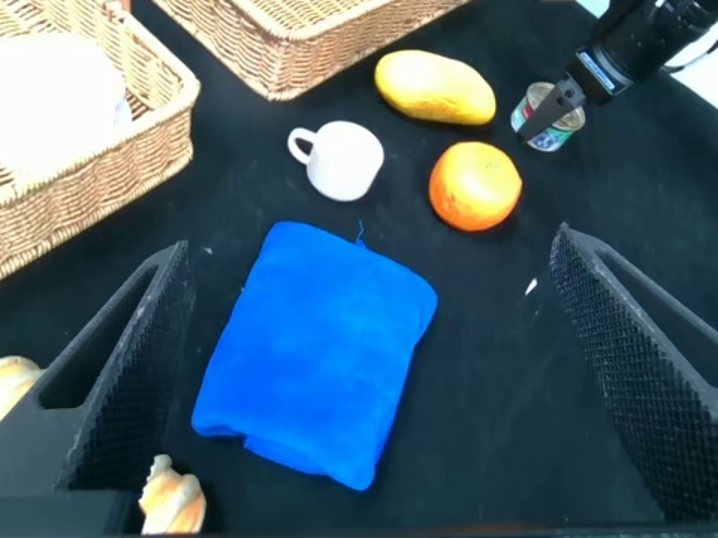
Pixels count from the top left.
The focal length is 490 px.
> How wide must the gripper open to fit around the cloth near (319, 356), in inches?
4.5 inches
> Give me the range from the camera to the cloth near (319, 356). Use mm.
288 millimetres
